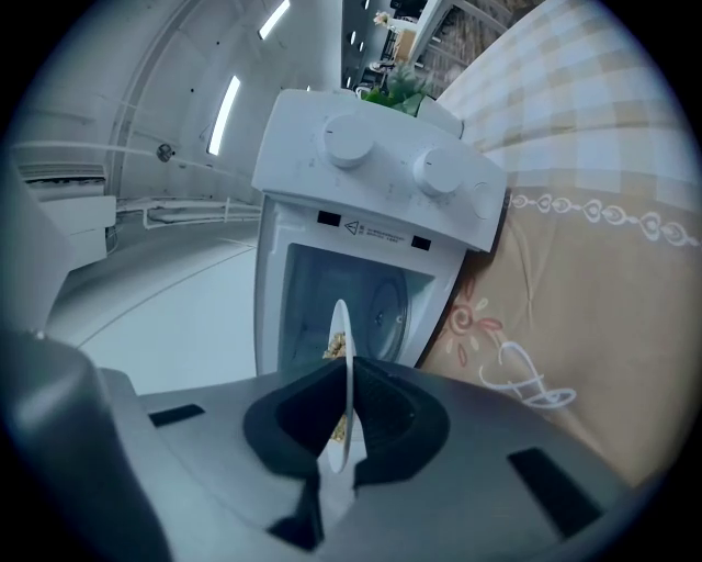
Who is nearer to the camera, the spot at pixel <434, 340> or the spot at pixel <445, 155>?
The spot at pixel <445, 155> is in front.
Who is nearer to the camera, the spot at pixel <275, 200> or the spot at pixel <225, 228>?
The spot at pixel <275, 200> is in front.
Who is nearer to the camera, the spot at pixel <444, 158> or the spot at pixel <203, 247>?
The spot at pixel <444, 158> is in front.
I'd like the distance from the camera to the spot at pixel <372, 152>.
The camera is 10.5 cm from the spot at pixel <372, 152>.
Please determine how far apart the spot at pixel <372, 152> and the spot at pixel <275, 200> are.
Around 9.7 cm, point to point.
